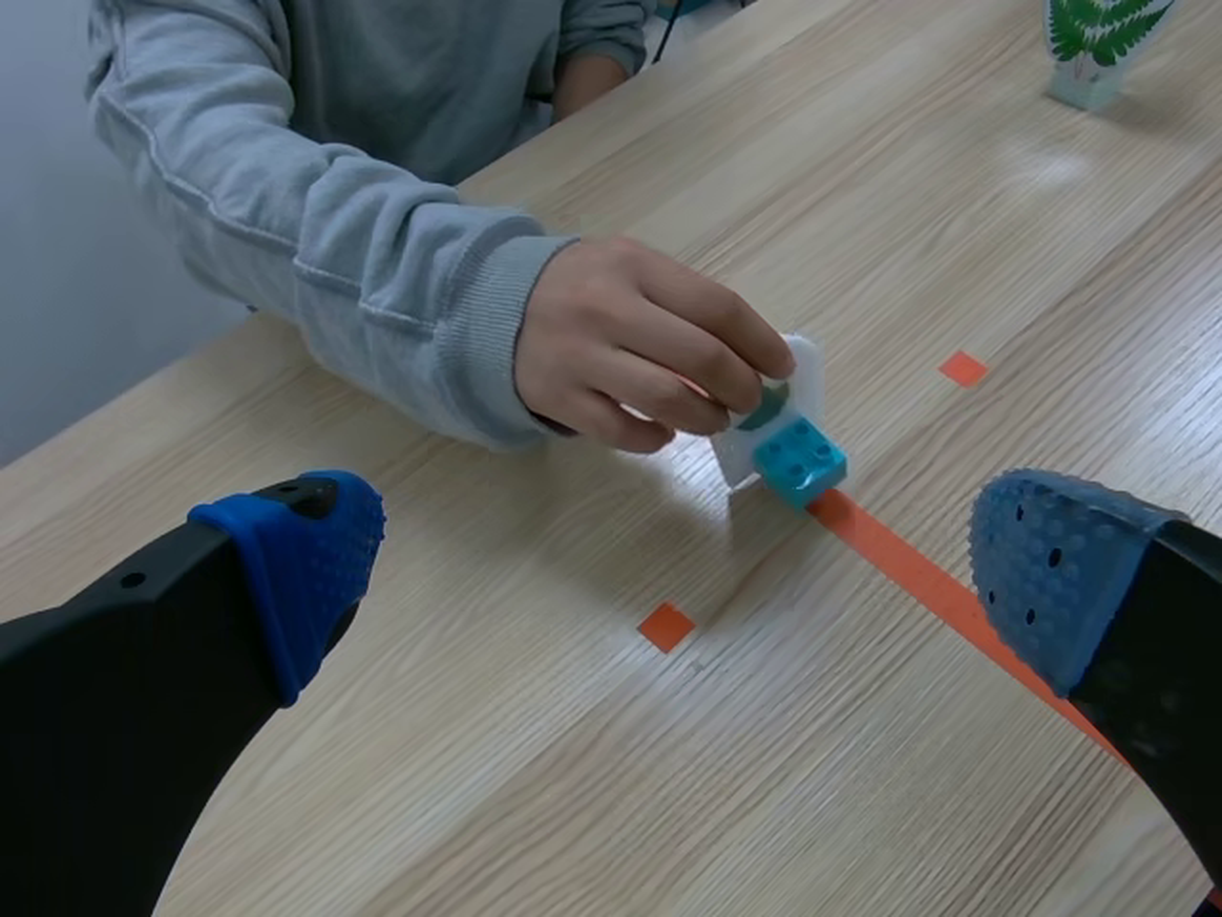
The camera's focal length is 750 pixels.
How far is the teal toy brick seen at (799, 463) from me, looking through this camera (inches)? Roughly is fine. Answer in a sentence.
The teal toy brick seen at (799, 463) appears at a camera distance of 14 in.
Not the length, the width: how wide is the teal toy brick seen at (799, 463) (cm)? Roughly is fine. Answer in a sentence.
For the teal toy brick seen at (799, 463), the width is 4 cm.
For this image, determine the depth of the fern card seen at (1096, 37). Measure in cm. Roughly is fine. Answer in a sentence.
Seen from the camera, the fern card seen at (1096, 37) lies at a depth of 49 cm.
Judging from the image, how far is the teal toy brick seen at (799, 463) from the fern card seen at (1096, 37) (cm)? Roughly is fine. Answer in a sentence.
From the teal toy brick seen at (799, 463) to the fern card seen at (1096, 37) it is 38 cm.
